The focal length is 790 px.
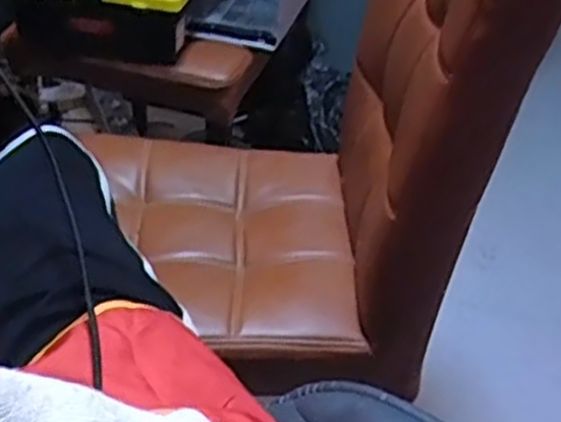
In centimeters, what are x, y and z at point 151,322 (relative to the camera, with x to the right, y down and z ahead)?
(-10.1, 8.7, 61.5)

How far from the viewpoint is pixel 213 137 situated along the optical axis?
1.321 metres

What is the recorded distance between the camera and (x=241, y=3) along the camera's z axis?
4.987ft

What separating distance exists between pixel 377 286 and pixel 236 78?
0.613 meters

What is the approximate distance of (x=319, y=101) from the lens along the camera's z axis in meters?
1.840

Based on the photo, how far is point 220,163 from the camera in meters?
1.067

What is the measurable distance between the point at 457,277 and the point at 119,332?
4.338ft

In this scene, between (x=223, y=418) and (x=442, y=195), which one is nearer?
(x=223, y=418)

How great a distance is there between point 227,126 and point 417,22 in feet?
1.640

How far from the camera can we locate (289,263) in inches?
36.86

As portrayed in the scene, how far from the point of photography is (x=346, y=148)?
1049mm

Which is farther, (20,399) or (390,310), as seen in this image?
(390,310)

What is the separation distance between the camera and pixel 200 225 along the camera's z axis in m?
0.971

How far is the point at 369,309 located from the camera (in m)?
0.813

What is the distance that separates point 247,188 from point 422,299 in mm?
346

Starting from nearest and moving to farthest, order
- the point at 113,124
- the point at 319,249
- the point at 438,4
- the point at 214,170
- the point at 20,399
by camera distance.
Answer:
1. the point at 20,399
2. the point at 438,4
3. the point at 319,249
4. the point at 214,170
5. the point at 113,124

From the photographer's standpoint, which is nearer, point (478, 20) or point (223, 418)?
point (223, 418)

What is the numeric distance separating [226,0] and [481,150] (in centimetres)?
83.7

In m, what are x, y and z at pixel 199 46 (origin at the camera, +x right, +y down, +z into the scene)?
(-0.134, -0.270, 1.322)

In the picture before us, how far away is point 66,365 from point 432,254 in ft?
1.208

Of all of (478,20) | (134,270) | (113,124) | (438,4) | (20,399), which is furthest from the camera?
(113,124)

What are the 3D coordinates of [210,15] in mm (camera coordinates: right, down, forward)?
(-120, -332, 1372)

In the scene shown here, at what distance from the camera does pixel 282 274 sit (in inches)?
36.62
